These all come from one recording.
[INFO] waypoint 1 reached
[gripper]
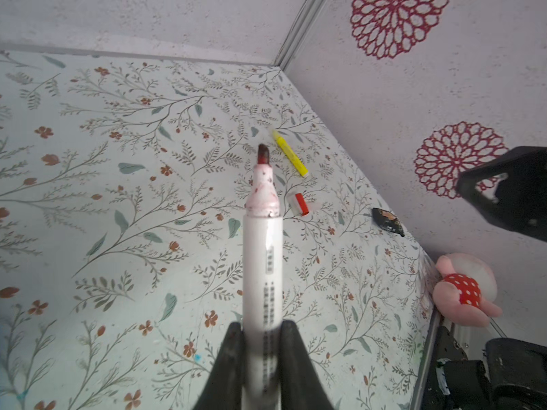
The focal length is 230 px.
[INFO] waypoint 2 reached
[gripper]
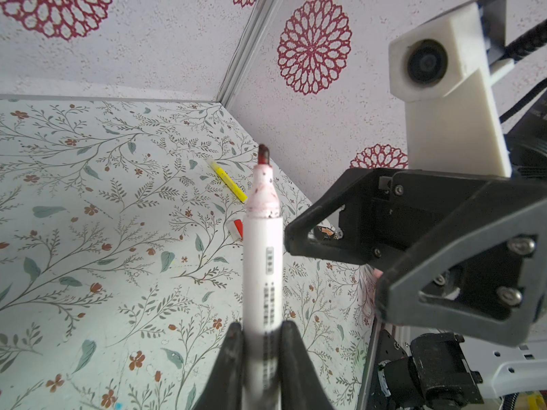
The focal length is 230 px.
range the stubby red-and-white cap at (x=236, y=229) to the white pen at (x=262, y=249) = 37.9 cm
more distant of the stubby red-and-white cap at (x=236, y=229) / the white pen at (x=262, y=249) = the stubby red-and-white cap
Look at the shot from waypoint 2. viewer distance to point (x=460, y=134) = 12.9 cm
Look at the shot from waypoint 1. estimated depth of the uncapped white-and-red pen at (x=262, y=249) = 8.2 cm
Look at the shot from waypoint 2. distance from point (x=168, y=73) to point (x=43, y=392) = 61.4 cm
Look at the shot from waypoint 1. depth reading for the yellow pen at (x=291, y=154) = 49.5 cm
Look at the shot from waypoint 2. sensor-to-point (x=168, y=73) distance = 58.0 cm
